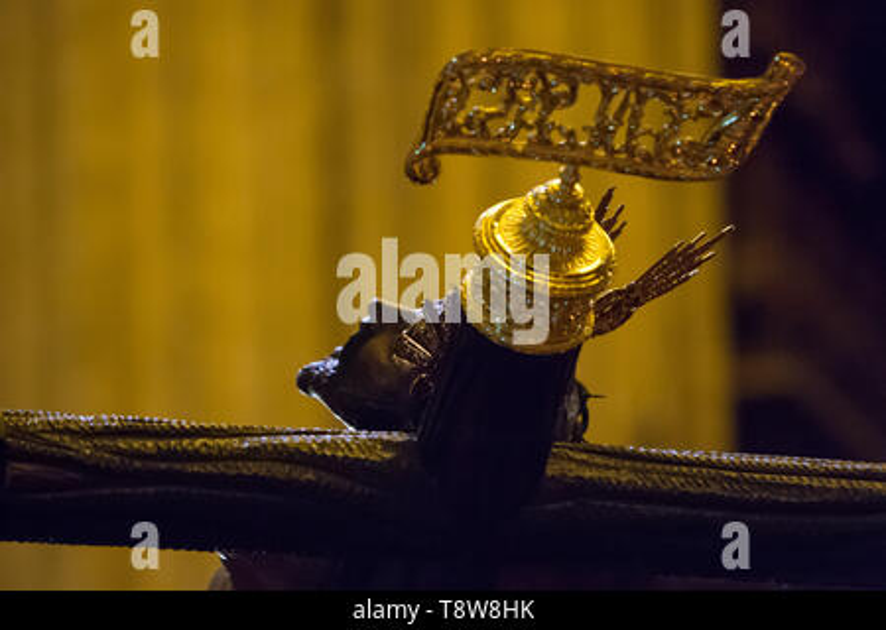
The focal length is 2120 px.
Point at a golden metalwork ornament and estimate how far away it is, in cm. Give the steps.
Pixel: (611, 109)
Edges: (426, 117), (768, 117)
Size in the image = 768 − 426 = 342 px
True size ≈ 34.0 cm
Distance = focal length × true size ÷ size in the image = 2120 × 34.0 ÷ 342 = 210.8 cm
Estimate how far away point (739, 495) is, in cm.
232.4
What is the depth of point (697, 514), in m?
2.301
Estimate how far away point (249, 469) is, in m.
2.196
